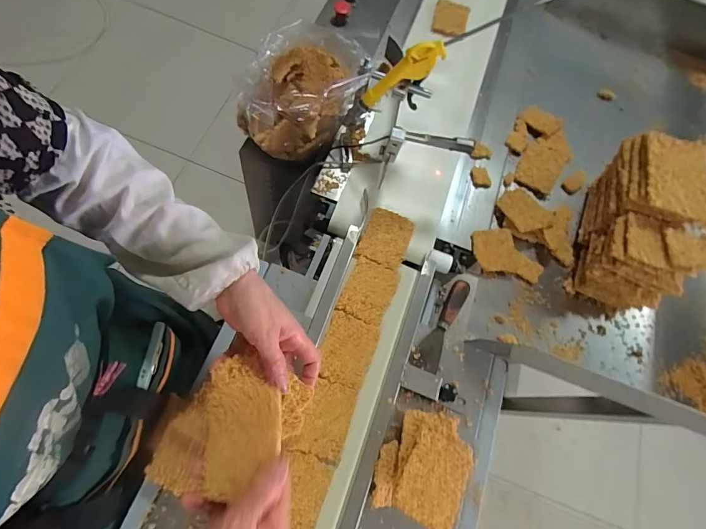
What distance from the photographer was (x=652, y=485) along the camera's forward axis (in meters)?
1.331

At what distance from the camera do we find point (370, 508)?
48.9 centimetres

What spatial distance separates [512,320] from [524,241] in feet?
0.455

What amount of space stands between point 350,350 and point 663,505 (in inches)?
54.58

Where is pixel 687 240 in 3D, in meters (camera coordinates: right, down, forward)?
(0.426, -0.032, 0.528)

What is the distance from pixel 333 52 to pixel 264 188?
0.318 meters

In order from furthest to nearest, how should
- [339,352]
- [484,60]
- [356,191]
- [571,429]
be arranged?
[571,429]
[484,60]
[356,191]
[339,352]

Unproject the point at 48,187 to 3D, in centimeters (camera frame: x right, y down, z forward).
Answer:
(-26.7, -6.8, 32.9)

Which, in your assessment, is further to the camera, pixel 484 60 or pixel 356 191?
pixel 484 60

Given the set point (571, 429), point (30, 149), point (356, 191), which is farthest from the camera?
point (571, 429)

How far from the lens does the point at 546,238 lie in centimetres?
63.1

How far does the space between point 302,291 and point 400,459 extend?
0.809 feet

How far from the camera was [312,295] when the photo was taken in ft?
1.833

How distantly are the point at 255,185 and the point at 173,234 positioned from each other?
1.656 ft

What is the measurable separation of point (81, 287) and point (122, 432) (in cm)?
18.2

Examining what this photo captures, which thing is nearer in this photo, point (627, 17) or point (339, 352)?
point (339, 352)

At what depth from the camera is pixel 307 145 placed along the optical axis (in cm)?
68.8

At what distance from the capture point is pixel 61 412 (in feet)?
0.901

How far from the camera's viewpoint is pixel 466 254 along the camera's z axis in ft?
2.054

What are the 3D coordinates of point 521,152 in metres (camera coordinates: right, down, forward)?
(0.297, -0.199, 0.709)

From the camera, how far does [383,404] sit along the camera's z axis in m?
0.505

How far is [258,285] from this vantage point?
388mm

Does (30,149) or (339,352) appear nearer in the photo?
(30,149)
